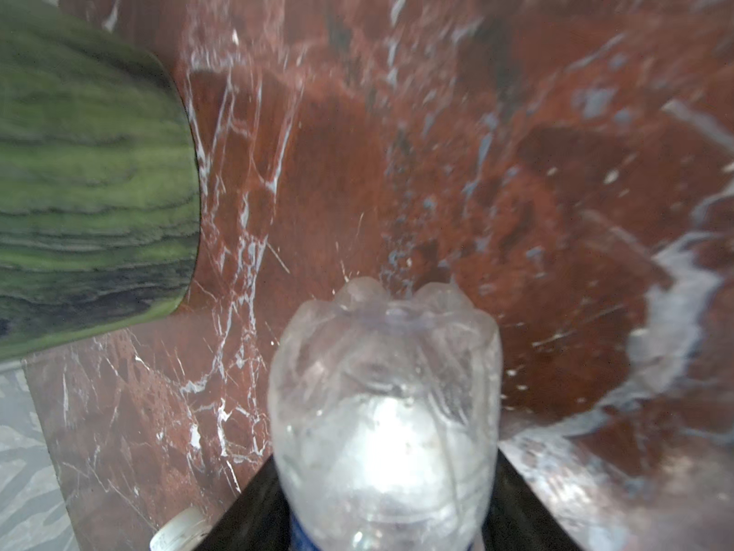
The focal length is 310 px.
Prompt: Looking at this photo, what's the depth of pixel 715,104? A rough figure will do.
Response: 3 in.

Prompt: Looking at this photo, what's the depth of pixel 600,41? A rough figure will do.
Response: 3 in.

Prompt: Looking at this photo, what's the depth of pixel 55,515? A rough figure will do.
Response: 23 in.

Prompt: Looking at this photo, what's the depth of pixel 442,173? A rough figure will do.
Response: 4 in.

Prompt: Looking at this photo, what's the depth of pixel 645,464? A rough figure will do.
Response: 3 in.

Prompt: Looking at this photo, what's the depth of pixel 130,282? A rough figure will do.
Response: 7 in.

